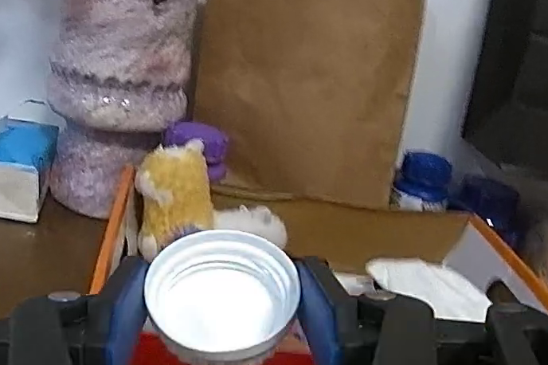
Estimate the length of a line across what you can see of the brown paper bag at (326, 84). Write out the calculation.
True span ≈ 19.9 cm
Opposite edges: (199, 66), (407, 96)
Span in the image = √((407 - 199)² + (96 - 66)²) = 210 px
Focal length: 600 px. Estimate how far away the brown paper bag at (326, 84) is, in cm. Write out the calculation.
Depth = focal length · true span / span in the image = 600 · 19.9 / 210 = 56.9 cm
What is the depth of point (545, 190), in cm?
54.2
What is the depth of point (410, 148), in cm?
61.8
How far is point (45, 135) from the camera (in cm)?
56.9
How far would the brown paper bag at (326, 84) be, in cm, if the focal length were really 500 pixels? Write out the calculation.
Depth = focal length · true span / span in the image = 500 · 19.9 / 210 = 47.4 cm
